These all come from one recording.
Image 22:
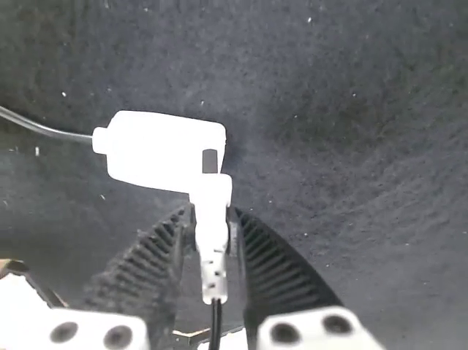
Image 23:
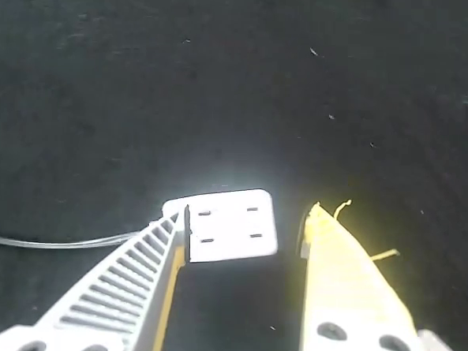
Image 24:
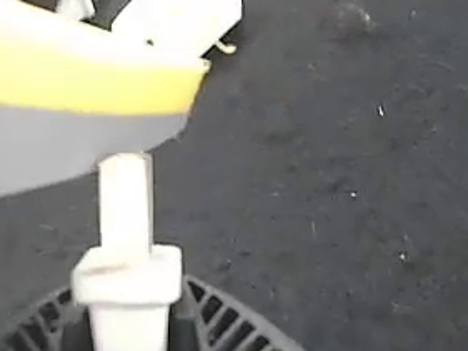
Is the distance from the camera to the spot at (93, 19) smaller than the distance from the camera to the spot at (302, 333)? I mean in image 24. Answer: no
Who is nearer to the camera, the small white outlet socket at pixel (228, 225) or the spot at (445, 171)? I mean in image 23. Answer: Going with the small white outlet socket at pixel (228, 225).
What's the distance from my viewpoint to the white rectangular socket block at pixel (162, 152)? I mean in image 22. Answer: Depth: 138 millimetres.
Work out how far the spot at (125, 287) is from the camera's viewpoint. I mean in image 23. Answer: Looks like 86 millimetres.
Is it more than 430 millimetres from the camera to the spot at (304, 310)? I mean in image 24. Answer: no
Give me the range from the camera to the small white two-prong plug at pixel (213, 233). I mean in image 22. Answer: I'd estimate 120 millimetres.
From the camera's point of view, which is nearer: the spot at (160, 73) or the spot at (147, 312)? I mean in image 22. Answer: That's the spot at (147, 312).
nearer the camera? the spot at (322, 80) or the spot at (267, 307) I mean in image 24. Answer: The spot at (267, 307) is in front.
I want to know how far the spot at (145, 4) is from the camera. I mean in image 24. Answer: It's 298 millimetres away.
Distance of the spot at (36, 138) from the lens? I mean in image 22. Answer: Approximately 157 millimetres.
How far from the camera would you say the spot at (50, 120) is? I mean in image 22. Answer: 151 millimetres.
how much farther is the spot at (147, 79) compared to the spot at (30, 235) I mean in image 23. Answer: It's 30 millimetres deeper.
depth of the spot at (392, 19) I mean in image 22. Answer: The spot at (392, 19) sits about 121 millimetres away.
